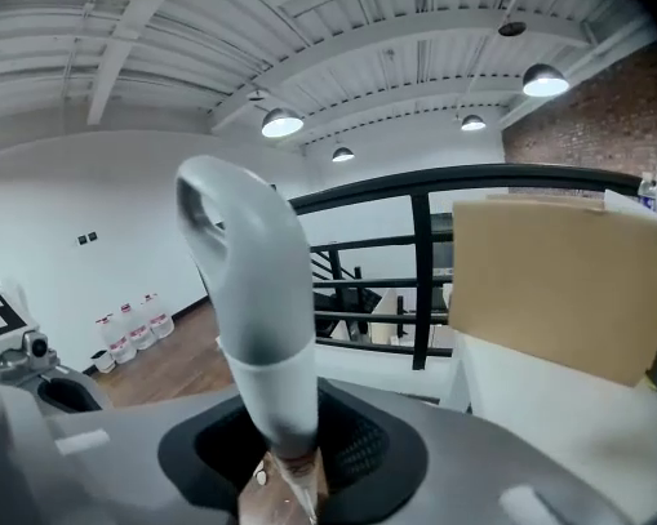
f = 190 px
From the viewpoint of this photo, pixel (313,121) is 391 cm away.
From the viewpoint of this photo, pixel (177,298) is 215 cm away.
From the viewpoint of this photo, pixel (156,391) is 92 cm away.
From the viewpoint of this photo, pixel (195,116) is 238 cm away.
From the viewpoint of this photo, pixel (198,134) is 247 cm away.
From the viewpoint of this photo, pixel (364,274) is 638 cm away.
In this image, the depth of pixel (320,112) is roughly 378 cm.
